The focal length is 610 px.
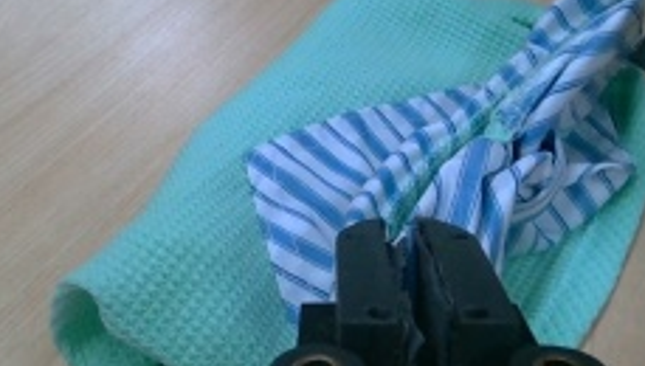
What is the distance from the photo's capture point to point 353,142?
17.6cm

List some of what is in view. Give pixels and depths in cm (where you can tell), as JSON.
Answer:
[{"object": "green cloth", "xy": [305, 83], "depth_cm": 19.7}, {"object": "striped cloth", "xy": [418, 153]}]

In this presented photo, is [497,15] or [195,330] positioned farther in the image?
[497,15]

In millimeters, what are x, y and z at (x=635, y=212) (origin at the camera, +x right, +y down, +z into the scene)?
(87, 8, 166)

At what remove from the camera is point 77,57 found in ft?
0.787

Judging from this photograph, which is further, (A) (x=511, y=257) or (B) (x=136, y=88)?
(B) (x=136, y=88)

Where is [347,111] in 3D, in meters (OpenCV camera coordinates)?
(0.008, -0.021, 0.185)

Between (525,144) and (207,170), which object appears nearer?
(525,144)

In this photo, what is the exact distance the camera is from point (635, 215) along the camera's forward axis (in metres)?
0.166

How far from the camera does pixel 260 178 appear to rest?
0.168 m

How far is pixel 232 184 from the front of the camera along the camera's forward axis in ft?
0.555

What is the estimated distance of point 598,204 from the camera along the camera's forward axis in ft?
0.544

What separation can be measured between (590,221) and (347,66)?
0.088 metres

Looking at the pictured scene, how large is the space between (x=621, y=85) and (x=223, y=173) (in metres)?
0.121

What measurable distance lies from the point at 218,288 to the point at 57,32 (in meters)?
0.160

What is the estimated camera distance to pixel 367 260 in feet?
0.309

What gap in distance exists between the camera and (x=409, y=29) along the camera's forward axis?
20.9 cm

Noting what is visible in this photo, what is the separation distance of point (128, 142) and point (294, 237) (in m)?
0.086
